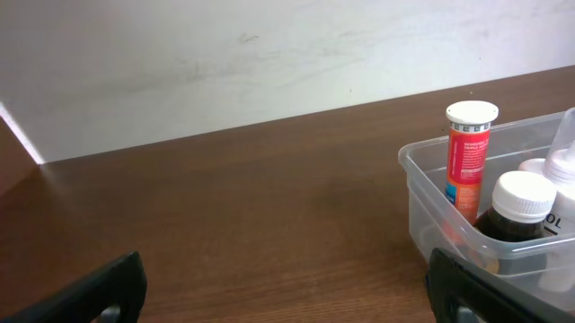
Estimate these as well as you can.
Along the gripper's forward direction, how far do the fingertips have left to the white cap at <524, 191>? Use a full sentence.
To be level with the white cap at <524, 191>, the gripper must still advance 0.079 m.
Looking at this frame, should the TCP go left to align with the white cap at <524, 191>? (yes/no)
no
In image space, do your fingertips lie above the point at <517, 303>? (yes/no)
Yes.
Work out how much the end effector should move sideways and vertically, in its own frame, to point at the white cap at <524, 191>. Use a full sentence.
Aligning the claw with the white cap at <524, 191> in the end effector's frame takes 0.144 m to the right and 0.021 m down.
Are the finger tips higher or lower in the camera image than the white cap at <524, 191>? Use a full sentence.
The finger tips are lower in the camera image.
